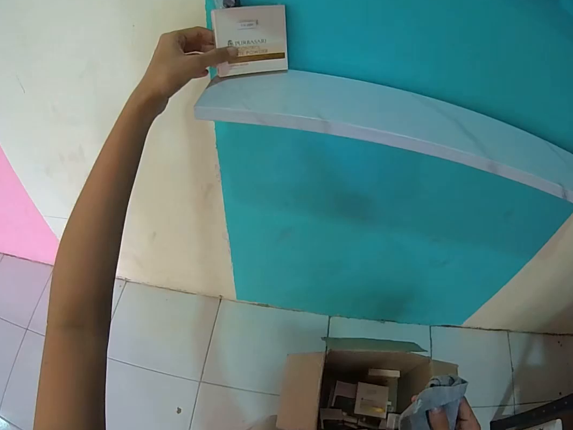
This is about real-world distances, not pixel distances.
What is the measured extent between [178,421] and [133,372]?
6.80 inches

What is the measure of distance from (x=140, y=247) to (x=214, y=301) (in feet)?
0.845

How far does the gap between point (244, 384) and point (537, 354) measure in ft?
3.058

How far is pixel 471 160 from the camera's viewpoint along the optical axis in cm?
30.9

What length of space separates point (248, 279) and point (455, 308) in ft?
1.827

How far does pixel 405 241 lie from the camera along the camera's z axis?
0.617 meters

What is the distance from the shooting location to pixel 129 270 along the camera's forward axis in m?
0.841

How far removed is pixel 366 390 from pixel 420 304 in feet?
0.887

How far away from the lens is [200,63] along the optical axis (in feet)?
0.986

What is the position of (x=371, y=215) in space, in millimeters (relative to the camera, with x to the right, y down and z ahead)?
(149, -2, 572)

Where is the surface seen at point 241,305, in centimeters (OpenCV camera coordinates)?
(-12.2, 24.4, 86.7)

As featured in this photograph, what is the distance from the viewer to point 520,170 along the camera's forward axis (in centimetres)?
30.8

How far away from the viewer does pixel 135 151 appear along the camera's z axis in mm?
277

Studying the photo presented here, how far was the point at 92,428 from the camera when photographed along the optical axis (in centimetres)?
15.7

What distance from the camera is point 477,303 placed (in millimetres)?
754

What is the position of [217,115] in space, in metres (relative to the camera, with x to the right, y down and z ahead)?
(-0.065, -0.098, 0.307)

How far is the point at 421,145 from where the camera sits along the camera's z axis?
12.28 inches
